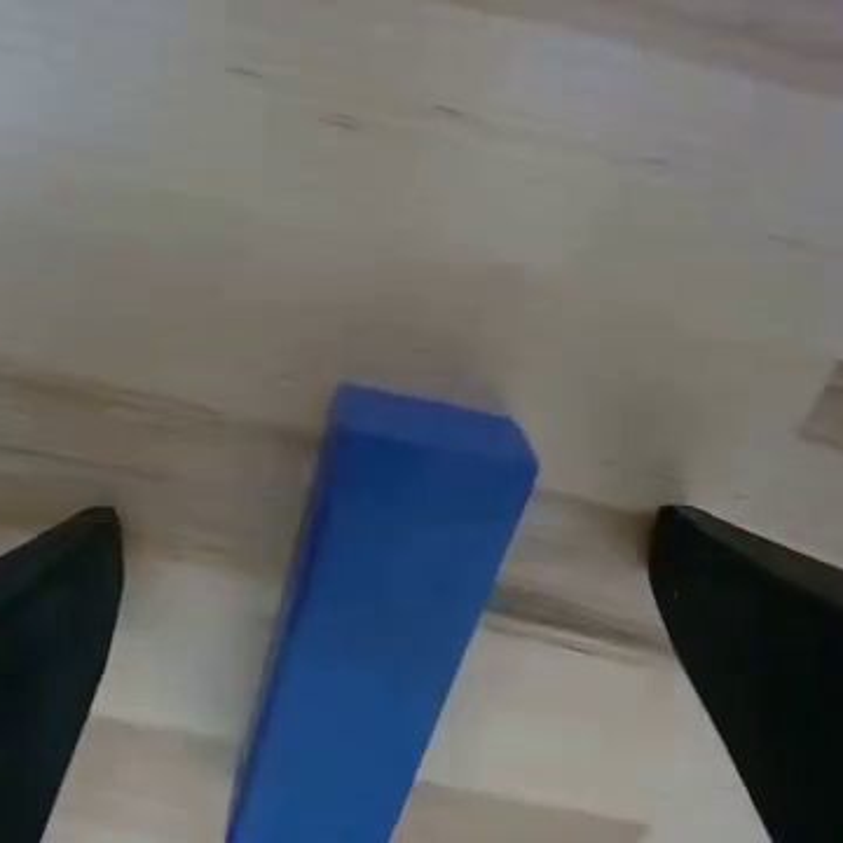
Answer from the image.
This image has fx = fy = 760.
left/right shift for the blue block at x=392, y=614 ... left by 0.1 in
